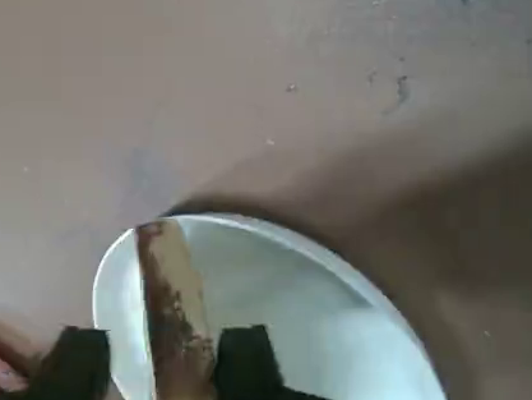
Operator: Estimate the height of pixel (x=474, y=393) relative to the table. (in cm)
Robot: Its height is 0.0 cm.
